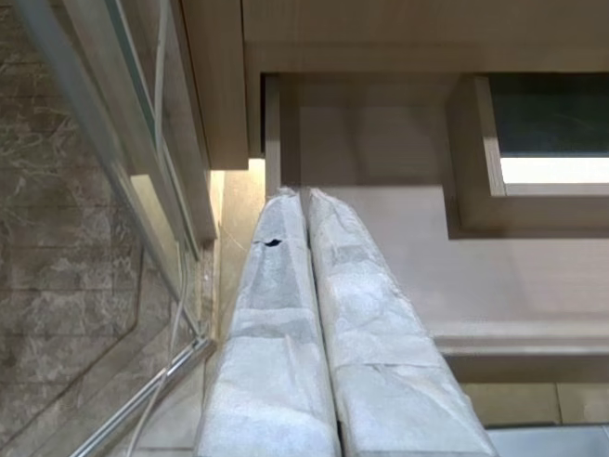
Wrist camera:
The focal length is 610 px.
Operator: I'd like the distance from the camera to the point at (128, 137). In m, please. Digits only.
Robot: 0.437
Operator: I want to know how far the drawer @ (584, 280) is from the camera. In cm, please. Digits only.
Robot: 78.6
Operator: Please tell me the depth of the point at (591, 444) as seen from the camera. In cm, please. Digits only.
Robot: 72.1
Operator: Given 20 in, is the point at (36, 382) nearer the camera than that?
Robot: No.
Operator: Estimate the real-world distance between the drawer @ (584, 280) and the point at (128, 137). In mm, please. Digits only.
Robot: 607
